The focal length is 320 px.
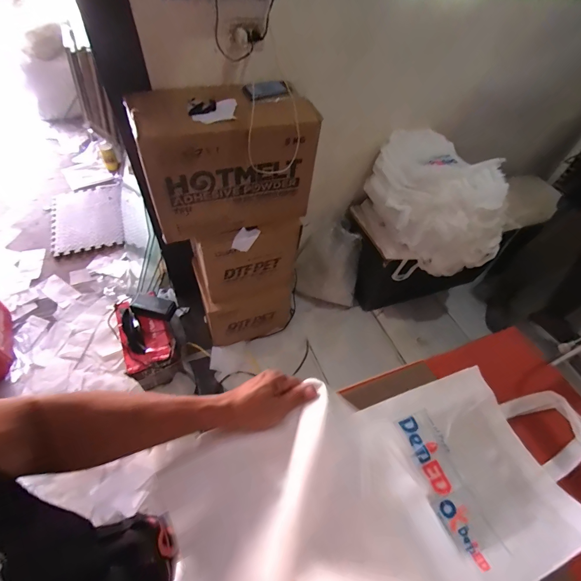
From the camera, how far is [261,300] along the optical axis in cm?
146.1

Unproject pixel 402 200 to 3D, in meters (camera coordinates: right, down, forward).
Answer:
(0.459, -0.368, 1.322)

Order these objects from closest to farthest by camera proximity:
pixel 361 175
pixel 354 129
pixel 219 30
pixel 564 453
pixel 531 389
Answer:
pixel 564 453 → pixel 531 389 → pixel 219 30 → pixel 354 129 → pixel 361 175

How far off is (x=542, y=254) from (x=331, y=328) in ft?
3.52

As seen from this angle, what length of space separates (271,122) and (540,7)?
140.2 centimetres

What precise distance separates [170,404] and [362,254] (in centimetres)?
125.9

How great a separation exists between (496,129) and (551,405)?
175.1cm

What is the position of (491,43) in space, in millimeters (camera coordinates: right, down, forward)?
(896, -1101, 1440)

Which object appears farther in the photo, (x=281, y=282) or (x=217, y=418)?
(x=281, y=282)

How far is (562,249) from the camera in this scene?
149.2 centimetres

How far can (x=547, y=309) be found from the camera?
178.5cm

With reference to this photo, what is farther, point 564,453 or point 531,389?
point 531,389

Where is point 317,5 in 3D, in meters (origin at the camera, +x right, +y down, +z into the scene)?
(0.086, -0.890, 1.010)

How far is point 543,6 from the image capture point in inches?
54.42

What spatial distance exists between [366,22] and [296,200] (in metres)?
0.65

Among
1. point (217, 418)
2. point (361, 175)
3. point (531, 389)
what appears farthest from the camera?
point (361, 175)

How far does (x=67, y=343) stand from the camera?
1583mm

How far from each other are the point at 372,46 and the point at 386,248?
79.4 centimetres

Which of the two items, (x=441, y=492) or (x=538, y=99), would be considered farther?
(x=538, y=99)

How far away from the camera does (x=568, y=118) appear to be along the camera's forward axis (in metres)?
1.84

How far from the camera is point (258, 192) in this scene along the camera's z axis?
3.617ft

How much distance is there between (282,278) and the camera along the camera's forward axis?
1.41m

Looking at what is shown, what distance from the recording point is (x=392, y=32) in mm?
1191
